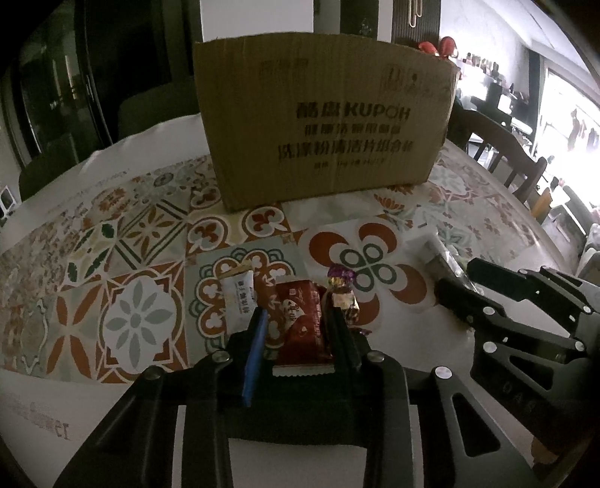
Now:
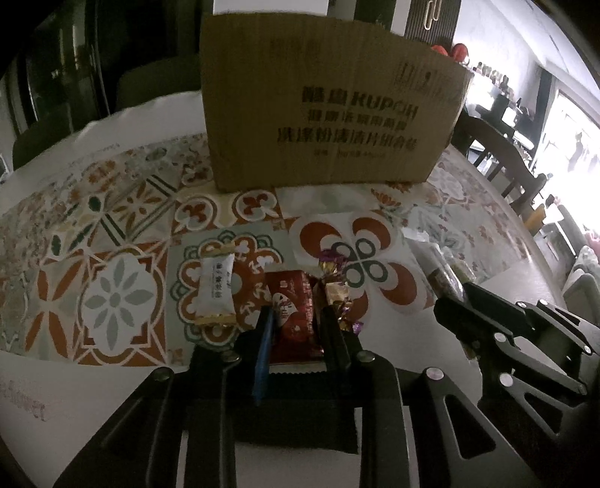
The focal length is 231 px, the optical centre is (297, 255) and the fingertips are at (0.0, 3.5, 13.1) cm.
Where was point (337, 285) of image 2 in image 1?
[343, 295]
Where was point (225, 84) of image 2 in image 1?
[223, 109]
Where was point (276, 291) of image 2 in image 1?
[285, 298]
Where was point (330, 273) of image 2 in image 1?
[337, 287]
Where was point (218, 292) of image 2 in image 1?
[245, 307]
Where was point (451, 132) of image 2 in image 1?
[445, 129]
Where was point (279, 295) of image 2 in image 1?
[288, 301]
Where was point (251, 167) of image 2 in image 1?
[255, 185]
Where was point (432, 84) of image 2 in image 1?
[420, 85]
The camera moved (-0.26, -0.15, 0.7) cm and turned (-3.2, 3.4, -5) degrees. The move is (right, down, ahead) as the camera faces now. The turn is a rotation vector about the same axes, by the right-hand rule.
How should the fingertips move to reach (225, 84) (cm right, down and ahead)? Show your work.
Match in image 1: (223, 109)
Lens distortion: too large to triangulate
Depth by eye ≈ 11.2 cm
Right of the camera ≈ -4.5 cm
Down from the camera ≈ -10.8 cm
Offset = (right, down, depth) − fingertips = (-4.5, -10.8, 11.2) − (0.0, 3.5, 13.1) = (-4.5, -14.3, -1.9) cm
If I closed now, would that point be between the fingertips? no
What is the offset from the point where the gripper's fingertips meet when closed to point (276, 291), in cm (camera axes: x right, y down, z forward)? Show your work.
Match in image 1: (285, 298)
Lens distortion: small
With the camera's turn undone = (285, 298) rotated by (3.2, -3.4, 5) degrees = (268, 283)
Parallax in x = 268 − 276 = -8 px, too small to triangulate
Depth by eye ≈ 12.3 cm
Right of the camera = (x − centre x) × depth / focal length = (276 − 297) × 12.3 / 231 = -1.1 cm
Down from the camera = (y − centre y) × depth / focal length = (291 − 255) × 12.3 / 231 = 1.9 cm
Offset = (right, down, depth) − fingertips = (-1.1, 1.9, 12.3) − (0.0, 3.5, 13.1) = (-1.1, -1.6, -0.8) cm
If I closed now, would that point be between the fingertips? maybe
